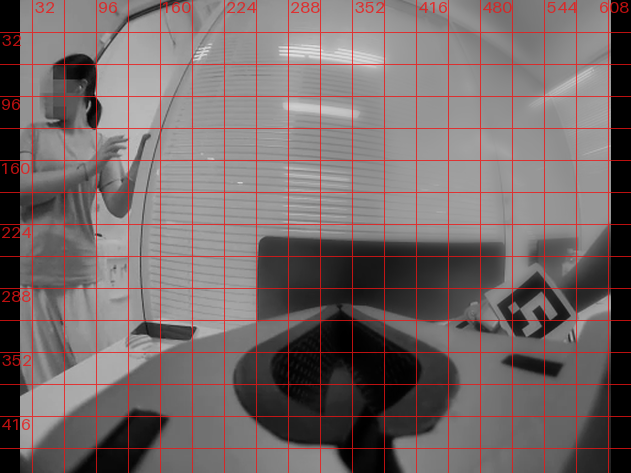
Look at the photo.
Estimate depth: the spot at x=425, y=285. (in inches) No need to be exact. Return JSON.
{"value_in": 18}
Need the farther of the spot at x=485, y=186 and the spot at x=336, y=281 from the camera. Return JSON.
{"value": "spot at x=485, y=186"}
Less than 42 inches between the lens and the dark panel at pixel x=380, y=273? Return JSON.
{"value": true}
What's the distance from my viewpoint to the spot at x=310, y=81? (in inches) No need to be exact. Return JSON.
{"value_in": 19}
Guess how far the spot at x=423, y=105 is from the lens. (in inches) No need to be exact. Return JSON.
{"value_in": 20}
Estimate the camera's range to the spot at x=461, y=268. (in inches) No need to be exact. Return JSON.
{"value_in": 18}
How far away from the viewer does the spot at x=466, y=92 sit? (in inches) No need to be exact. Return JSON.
{"value_in": 20}
